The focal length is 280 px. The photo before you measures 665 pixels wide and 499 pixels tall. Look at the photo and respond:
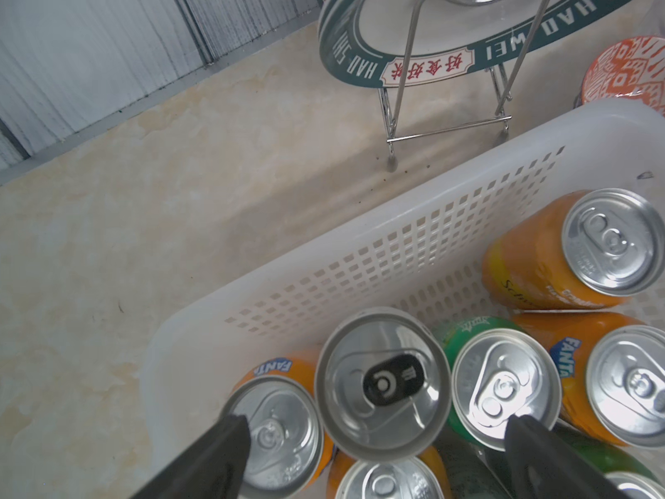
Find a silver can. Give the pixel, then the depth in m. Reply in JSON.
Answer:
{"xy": [383, 384], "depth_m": 0.106}

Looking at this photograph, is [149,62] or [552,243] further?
[149,62]

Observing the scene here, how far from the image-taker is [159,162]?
12.56 inches

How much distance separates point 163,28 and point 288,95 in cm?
13.3

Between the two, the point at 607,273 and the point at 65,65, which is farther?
the point at 65,65

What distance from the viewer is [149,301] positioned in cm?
28.9

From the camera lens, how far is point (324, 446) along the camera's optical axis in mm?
132

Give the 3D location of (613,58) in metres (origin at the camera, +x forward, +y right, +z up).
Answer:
(0.212, 0.237, 0.151)

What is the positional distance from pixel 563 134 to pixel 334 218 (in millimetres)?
185

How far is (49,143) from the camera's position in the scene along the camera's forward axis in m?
0.35

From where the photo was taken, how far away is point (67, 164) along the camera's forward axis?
336 mm

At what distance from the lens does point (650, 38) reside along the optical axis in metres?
0.20

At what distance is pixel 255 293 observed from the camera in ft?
0.56

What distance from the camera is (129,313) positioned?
290 mm

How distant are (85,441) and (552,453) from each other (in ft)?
1.19

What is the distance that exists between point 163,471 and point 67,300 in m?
0.32

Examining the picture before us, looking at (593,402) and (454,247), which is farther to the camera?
(454,247)

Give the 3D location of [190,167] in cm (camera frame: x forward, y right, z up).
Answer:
(31.2, -14.4, 7.8)
